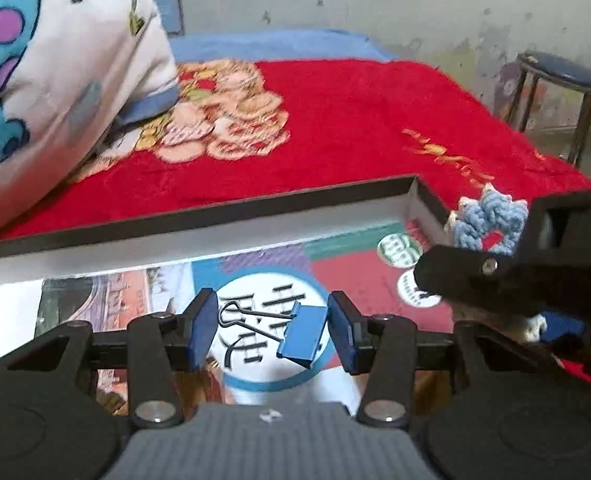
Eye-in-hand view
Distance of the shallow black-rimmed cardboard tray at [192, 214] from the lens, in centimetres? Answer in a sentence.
In this image, the depth of the shallow black-rimmed cardboard tray at [192, 214] is roughly 24.4 centimetres.
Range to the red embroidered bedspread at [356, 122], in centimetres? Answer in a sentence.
From where the picture was taken, the red embroidered bedspread at [356, 122] is about 41.1 centimetres away.
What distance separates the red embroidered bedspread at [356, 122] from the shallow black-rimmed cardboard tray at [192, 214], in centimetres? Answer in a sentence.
The Euclidean distance from the red embroidered bedspread at [356, 122] to the shallow black-rimmed cardboard tray at [192, 214] measures 24.0 centimetres.
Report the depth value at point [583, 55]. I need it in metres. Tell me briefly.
The camera is separated from point [583, 55] by 1.234 metres.
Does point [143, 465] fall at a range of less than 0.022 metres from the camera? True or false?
false
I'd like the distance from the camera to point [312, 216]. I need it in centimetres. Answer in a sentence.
Relative to the camera, point [312, 216] sits at a depth of 26.3 centimetres.
